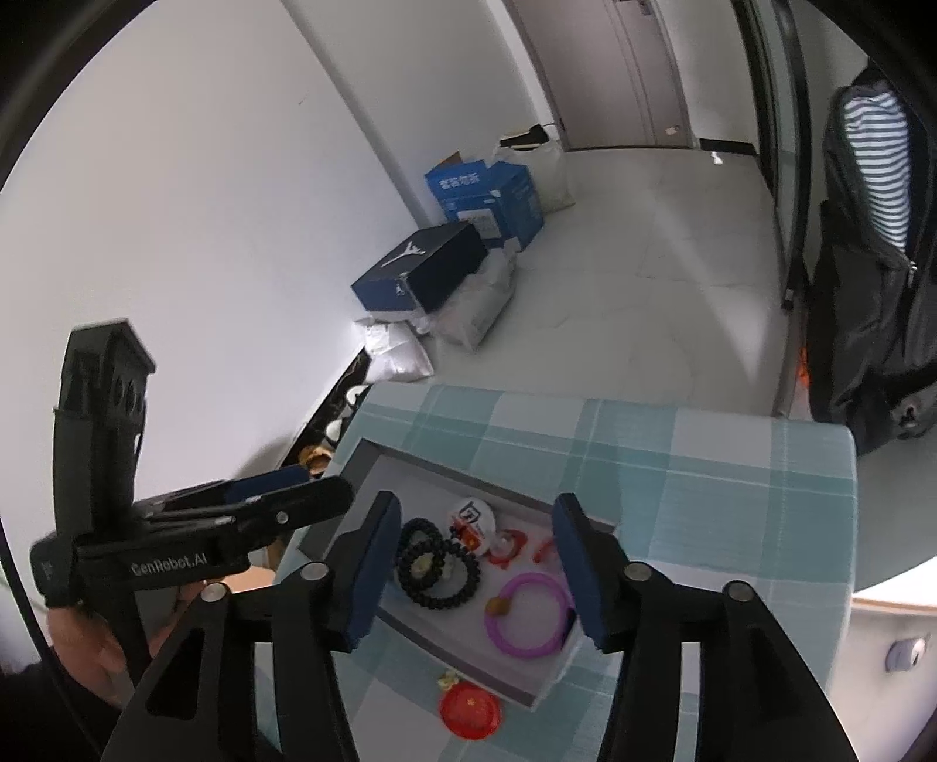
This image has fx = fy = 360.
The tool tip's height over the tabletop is 0.11m.
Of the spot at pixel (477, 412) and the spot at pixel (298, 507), the spot at pixel (298, 507) is higher.
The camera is 0.22m above the tabletop.
